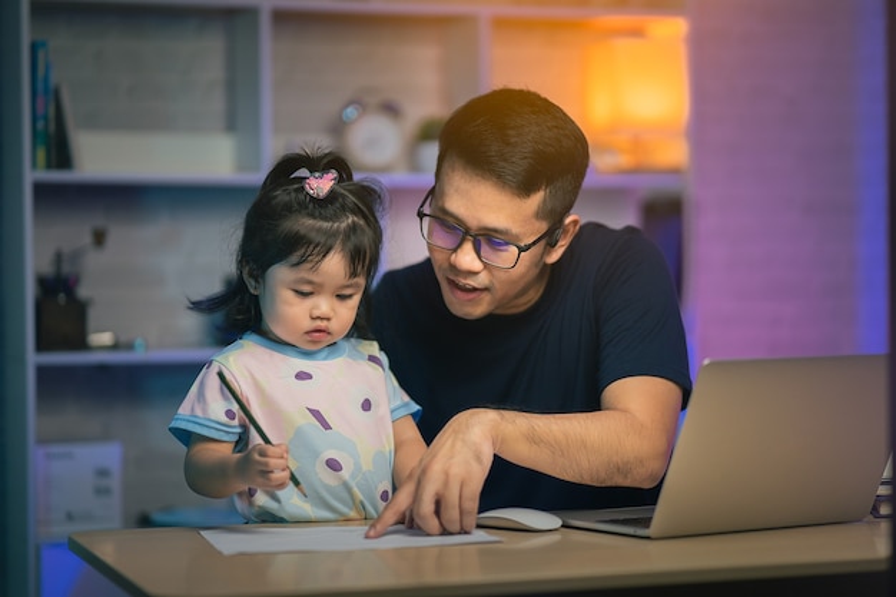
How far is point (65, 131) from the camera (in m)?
3.853
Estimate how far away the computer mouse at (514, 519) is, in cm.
209.1
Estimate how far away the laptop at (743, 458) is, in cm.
203.4
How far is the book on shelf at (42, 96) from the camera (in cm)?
380.3
